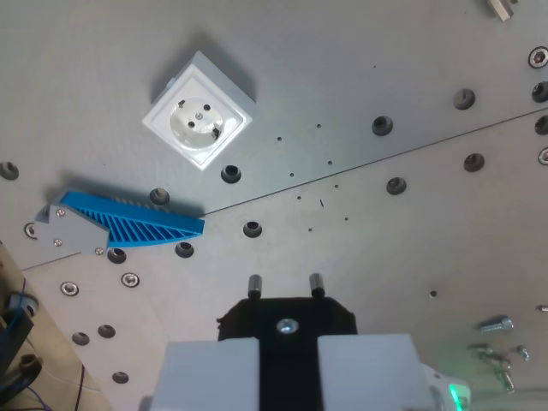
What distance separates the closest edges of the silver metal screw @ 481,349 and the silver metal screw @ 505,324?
19 mm
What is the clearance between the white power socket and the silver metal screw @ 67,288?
201 mm
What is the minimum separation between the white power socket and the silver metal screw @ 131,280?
158 mm
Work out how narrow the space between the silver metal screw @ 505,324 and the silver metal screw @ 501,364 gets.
32 mm
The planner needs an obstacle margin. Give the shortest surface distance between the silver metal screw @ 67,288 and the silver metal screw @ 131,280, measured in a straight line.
46 mm
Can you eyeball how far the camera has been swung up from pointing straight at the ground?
28 degrees
